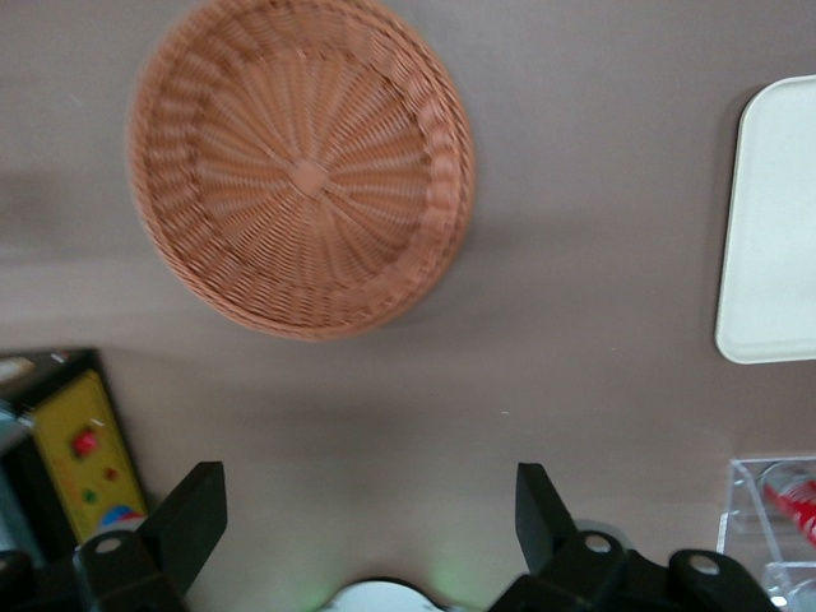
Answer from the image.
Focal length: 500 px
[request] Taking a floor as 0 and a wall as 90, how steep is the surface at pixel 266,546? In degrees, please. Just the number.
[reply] 0
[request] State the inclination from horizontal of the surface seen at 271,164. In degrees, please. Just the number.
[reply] 2
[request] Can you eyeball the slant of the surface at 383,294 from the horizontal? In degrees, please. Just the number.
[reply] 57
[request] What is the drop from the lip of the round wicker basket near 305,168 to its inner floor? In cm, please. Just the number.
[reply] 5.2
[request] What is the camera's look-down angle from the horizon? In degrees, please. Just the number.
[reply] 70
